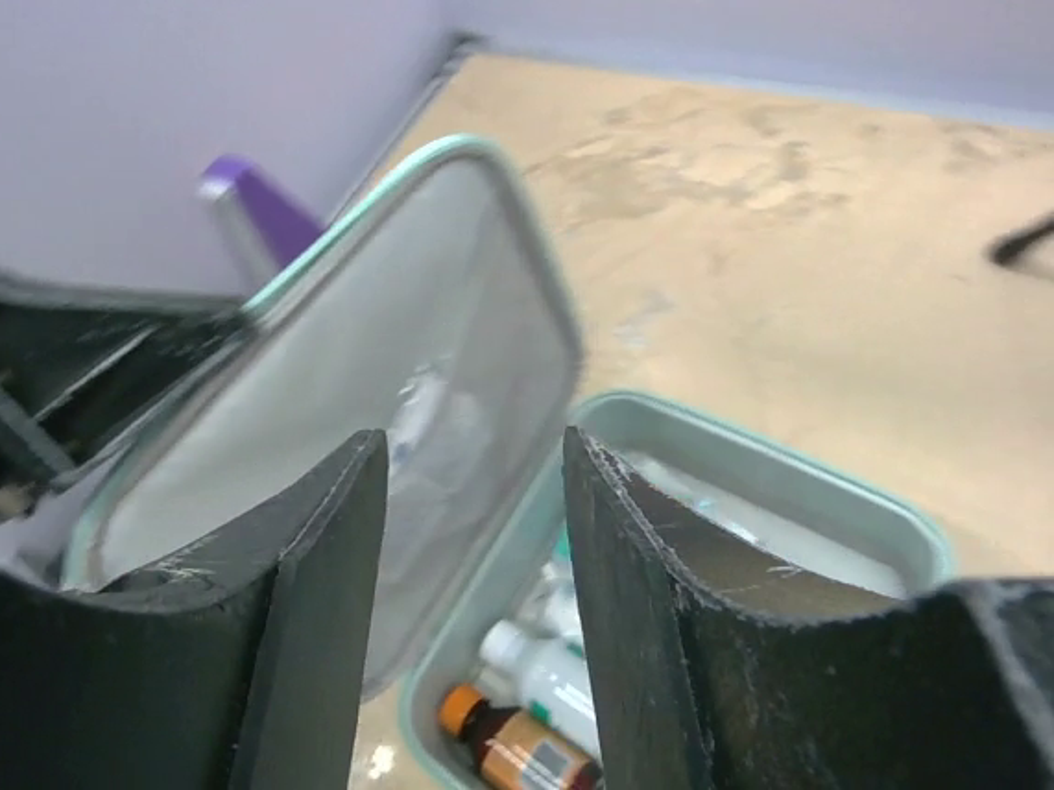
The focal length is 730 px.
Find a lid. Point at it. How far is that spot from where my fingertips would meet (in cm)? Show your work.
Where the fingertips would meet: pixel (471, 446), depth ~ 14.9 cm
Lid: pixel (460, 698), depth ~ 43.6 cm
Forward = object depth - fingertip depth = 43.6 - 14.9 = 28.7 cm
Right of the fingertips ~ -0.9 cm
Down from the fingertips ~ 18.7 cm
Straight-line distance = sqrt(forward**2 + right**2 + down**2) = sqrt(28.7**2 + (-0.9)**2 + 18.7**2) = 34.3 cm
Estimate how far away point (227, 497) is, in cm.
29.0
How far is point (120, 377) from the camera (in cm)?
24.5
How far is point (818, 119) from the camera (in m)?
0.626
